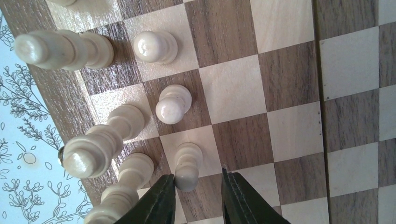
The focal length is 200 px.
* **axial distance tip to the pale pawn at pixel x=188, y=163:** 0.3 in
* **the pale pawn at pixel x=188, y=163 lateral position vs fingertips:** 0.3 in to the left
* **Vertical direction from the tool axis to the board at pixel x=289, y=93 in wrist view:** up
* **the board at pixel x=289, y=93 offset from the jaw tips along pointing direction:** 1.1 in
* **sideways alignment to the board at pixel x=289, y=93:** 1.8 in to the right
